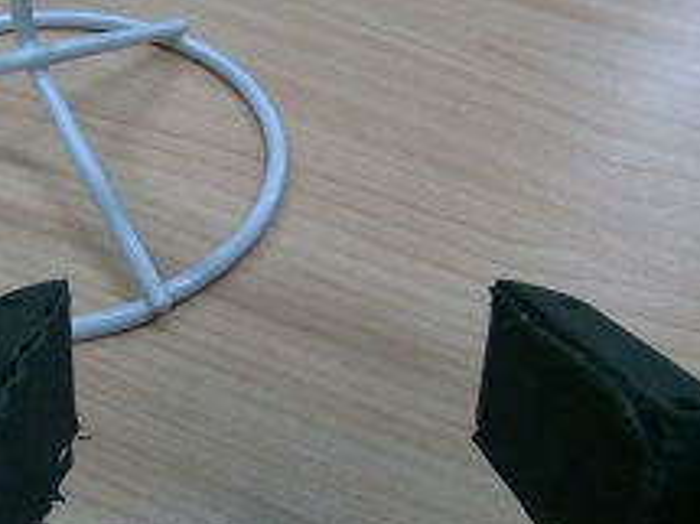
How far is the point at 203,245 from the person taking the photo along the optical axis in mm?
182

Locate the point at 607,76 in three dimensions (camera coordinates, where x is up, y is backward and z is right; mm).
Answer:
(66, -274, 89)

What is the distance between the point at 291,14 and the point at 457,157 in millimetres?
89

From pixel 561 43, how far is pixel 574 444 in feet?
0.750

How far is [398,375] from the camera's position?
0.169 m

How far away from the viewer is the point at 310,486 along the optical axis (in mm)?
146

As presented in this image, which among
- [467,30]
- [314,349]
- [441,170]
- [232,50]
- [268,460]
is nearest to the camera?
[268,460]

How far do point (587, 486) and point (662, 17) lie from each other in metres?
0.276

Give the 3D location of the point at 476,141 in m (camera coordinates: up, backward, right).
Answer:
(0.038, -0.234, 0.038)

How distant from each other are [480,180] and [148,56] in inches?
4.53

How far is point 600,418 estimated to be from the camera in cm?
8.1

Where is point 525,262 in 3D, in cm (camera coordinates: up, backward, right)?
(0.0, -20.3, 4.6)

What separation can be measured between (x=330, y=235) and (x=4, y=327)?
0.122 m

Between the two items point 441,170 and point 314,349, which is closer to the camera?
point 314,349

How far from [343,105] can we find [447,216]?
54 mm

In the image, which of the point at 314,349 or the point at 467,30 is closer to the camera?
the point at 314,349

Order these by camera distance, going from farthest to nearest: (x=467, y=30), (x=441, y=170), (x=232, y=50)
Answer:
(x=467, y=30)
(x=232, y=50)
(x=441, y=170)

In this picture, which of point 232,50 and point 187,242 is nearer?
point 187,242

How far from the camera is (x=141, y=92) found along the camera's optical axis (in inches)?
8.61

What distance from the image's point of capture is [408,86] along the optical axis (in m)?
0.248

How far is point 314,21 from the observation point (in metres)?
0.264

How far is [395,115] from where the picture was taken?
0.236 metres

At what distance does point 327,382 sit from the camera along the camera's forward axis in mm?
163
